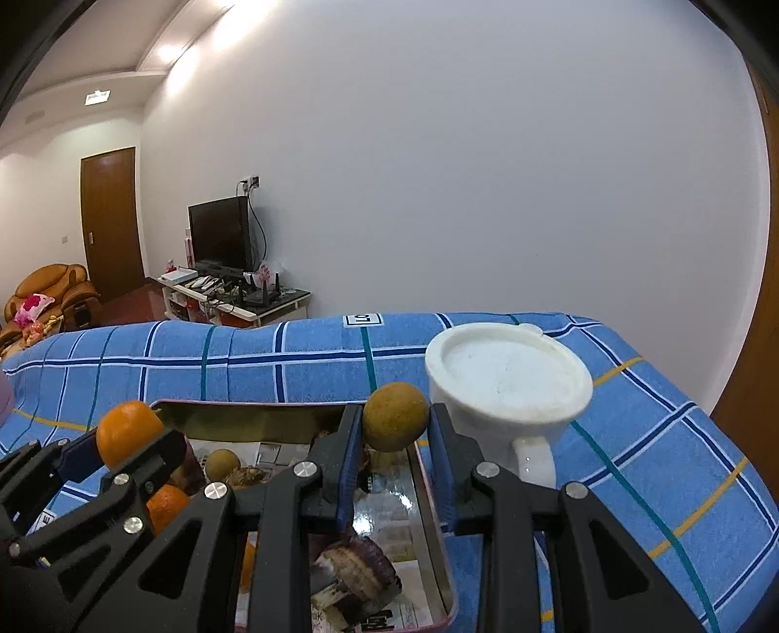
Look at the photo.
Is a white mug in the frame? Answer in JSON. -> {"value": true}
Find a small brown fruit. Give the pixel, then the depth in m. Answer in JSON. -> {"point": [396, 422], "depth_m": 0.109}
